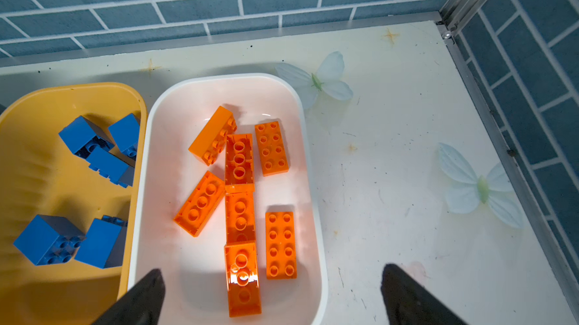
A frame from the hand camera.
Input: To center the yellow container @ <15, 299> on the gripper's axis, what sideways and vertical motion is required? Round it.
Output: Left by 27 cm, then down by 15 cm
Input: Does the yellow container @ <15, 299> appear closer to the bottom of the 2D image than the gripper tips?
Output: Yes
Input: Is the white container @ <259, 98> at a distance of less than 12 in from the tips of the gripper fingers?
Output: Yes
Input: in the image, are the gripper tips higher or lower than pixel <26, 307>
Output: Higher
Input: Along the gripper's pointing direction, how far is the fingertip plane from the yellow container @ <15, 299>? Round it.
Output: About 8 cm
